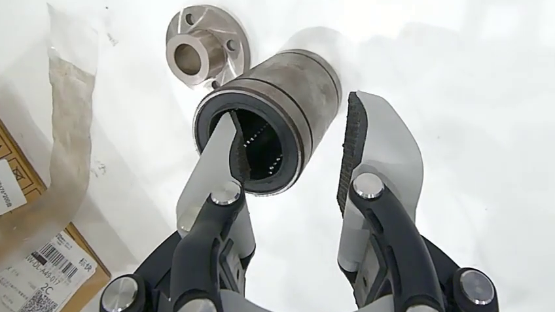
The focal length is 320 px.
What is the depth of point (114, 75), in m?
0.23
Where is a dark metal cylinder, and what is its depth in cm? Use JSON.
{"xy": [285, 104], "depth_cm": 12.9}
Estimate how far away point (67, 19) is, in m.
0.23
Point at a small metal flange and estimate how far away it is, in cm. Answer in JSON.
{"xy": [206, 46], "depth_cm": 17.0}
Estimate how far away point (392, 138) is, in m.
0.10
